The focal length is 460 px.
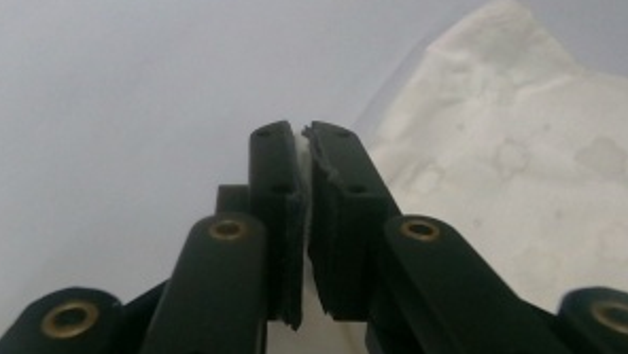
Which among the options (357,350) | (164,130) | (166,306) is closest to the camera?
(166,306)

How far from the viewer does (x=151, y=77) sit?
0.560 ft

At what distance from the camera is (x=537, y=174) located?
7.07 inches

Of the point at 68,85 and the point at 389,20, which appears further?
the point at 389,20

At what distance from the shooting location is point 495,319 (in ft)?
0.207

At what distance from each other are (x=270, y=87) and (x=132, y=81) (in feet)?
0.170

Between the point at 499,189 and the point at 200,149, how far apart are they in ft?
0.356

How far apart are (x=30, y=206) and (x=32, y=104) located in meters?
0.041

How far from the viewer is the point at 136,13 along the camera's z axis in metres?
0.185

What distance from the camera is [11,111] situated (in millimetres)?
156

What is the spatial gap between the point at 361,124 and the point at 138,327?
12.7 centimetres

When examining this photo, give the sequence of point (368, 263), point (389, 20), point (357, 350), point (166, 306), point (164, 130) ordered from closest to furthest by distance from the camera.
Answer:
point (166, 306)
point (368, 263)
point (357, 350)
point (164, 130)
point (389, 20)

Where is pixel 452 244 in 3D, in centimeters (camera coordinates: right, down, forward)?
(2.3, 1.2, 7.9)

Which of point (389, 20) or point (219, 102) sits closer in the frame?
point (219, 102)

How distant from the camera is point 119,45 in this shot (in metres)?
0.176

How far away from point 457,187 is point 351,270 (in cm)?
9.5

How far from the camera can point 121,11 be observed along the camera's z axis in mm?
185

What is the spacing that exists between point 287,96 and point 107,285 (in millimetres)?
94

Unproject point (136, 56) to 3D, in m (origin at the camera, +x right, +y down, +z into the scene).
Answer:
(-0.069, -0.047, 0.175)

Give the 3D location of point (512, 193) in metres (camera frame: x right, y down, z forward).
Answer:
(0.071, 0.007, 0.174)

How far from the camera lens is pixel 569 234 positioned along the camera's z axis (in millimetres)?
170

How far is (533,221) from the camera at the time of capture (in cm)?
17.0

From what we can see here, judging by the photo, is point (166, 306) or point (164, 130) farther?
point (164, 130)
